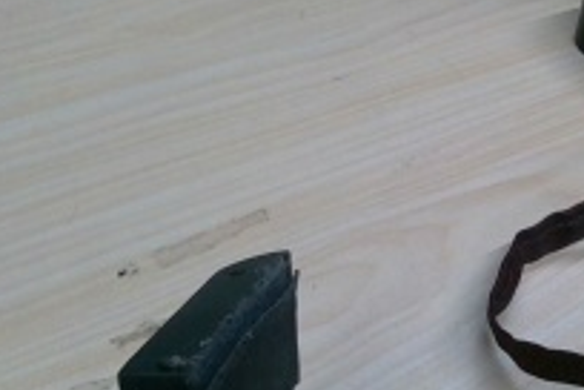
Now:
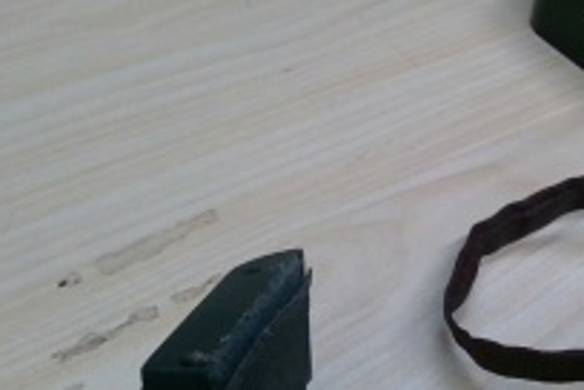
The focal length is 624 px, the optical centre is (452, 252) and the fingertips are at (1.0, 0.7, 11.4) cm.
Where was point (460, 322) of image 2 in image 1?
[503, 325]
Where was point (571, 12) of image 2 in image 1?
out of view
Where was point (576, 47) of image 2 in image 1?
out of view
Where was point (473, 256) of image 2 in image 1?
[516, 263]
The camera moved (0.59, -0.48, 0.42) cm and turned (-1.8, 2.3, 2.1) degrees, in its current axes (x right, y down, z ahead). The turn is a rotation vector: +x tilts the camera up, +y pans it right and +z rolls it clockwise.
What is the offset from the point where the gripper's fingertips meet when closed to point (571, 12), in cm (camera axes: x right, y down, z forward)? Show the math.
In image 1: out of view, so can't triangulate
Depth by eye ≈ 26.1 cm
Right of the camera = (x - centre x) × depth / focal length = (571 - 452) × 26.1 / 624 = 5.0 cm
Down from the camera = (y - centre y) × depth / focal length = (12 - 252) × 26.1 / 624 = -10.0 cm
Offset = (right, down, depth) - fingertips = (5.0, -10.0, 26.1) - (1.0, 0.7, 11.4) = (4.0, -10.7, 14.7) cm
Between the fingers? no
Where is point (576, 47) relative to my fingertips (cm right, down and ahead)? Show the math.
In image 1: out of view, so can't triangulate
Depth by eye ≈ 26.7 cm
Right of the camera = (x - centre x) × depth / focal length = (576 - 452) × 26.7 / 624 = 5.3 cm
Down from the camera = (y - centre y) × depth / focal length = (47 - 252) × 26.7 / 624 = -8.8 cm
Offset = (right, down, depth) - fingertips = (5.3, -8.8, 26.7) - (1.0, 0.7, 11.4) = (4.3, -9.5, 15.3) cm
Between the fingers? no
